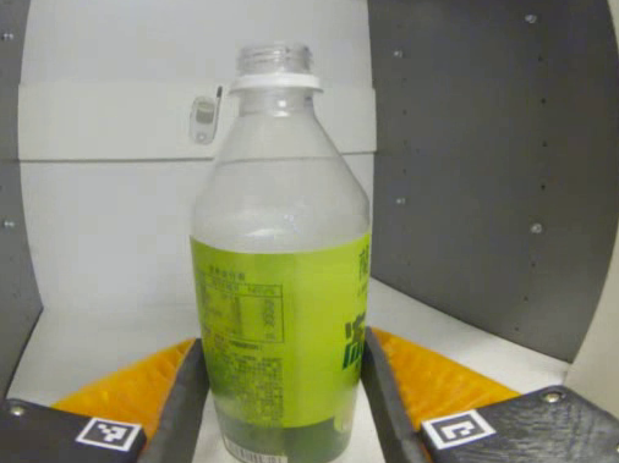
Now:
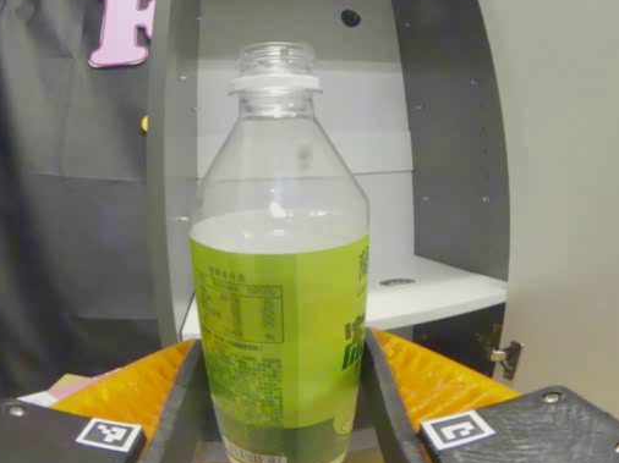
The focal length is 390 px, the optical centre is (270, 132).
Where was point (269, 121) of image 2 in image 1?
moved
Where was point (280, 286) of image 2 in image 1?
moved
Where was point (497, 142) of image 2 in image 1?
[583, 133]
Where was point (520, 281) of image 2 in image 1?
[593, 373]
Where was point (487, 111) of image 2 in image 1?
[563, 74]
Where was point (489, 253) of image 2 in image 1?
[529, 315]
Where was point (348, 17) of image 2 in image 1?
out of view
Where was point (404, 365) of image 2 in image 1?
on the gripper
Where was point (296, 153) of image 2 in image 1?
moved
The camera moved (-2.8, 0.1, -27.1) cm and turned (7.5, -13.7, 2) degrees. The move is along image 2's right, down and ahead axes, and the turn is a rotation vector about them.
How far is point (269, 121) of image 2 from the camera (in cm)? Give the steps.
In image 1: it moved, so can't triangulate
Depth ≈ 12.1 cm
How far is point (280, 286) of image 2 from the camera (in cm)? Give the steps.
In image 1: it moved, so can't triangulate
Depth ≈ 9.9 cm
